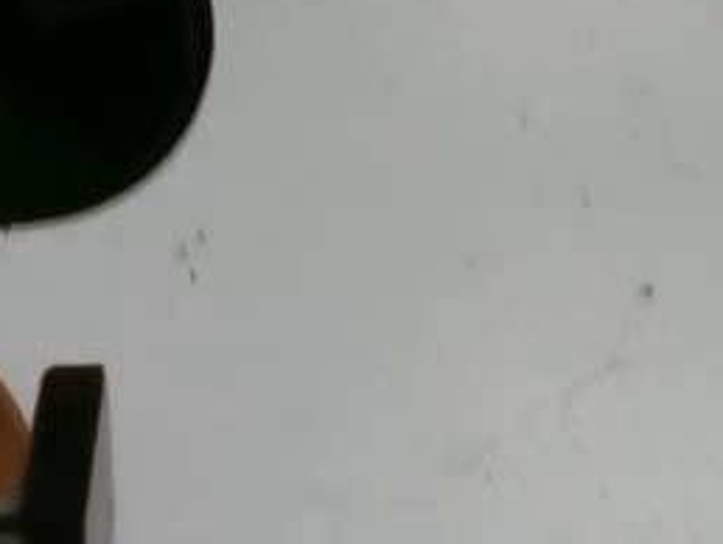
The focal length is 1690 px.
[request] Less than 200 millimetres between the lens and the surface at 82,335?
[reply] no
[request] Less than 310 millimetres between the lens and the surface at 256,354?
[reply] no
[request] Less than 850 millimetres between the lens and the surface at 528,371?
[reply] yes
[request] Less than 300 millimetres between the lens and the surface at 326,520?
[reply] no
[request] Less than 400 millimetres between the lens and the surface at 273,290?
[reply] no
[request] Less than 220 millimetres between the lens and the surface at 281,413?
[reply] no
